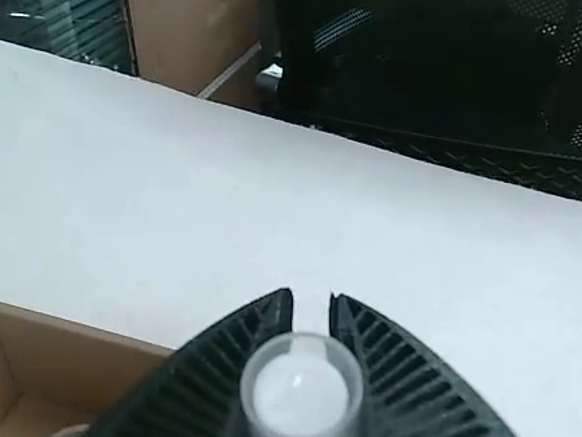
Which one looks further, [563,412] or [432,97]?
[432,97]

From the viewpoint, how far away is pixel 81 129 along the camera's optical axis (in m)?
0.446

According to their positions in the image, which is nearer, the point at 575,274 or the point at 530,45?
the point at 575,274

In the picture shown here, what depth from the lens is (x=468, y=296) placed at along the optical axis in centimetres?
34.2

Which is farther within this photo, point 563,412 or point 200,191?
point 200,191

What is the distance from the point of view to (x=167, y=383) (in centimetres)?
10.6

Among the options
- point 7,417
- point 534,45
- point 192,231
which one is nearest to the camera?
point 7,417

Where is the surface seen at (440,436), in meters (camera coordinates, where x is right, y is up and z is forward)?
(0.023, -0.034, 0.094)

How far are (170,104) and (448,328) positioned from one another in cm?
28.1

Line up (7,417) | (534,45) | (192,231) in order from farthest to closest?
(534,45) → (192,231) → (7,417)

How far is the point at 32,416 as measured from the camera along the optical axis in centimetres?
26.6

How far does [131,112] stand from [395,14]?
27.3 centimetres

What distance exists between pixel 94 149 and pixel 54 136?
33 millimetres

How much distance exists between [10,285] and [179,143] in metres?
0.159

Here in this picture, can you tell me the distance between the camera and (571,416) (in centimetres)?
28.7

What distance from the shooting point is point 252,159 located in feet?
1.414

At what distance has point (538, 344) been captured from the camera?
1.043 feet

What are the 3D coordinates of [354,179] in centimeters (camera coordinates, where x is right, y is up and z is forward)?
(4.4, 2.7, 42.0)

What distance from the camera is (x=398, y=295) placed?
339 mm

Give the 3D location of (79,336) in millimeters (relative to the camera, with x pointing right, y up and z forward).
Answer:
(-79, -44, 231)

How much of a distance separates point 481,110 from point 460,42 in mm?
73

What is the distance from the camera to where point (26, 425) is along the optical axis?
10.31 inches

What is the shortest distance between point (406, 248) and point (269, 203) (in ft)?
0.302
